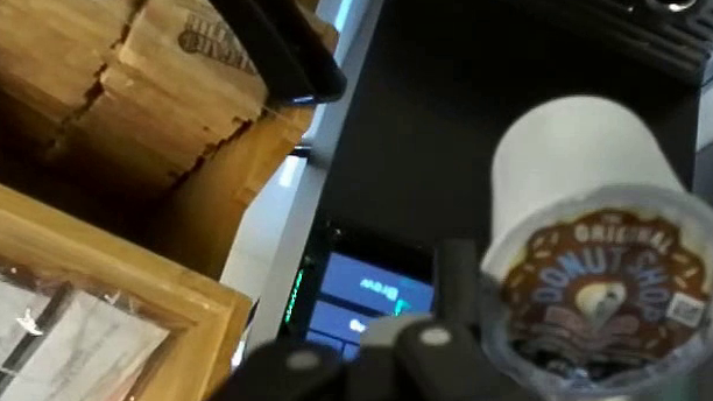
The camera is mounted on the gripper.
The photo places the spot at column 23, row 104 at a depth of 419 millimeters.
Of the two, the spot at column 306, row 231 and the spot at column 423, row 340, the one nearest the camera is the spot at column 423, row 340.
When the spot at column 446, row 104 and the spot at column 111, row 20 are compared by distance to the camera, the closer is the spot at column 111, row 20.
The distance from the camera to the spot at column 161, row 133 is 421 millimeters.
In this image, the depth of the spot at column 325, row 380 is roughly 114 millimeters.
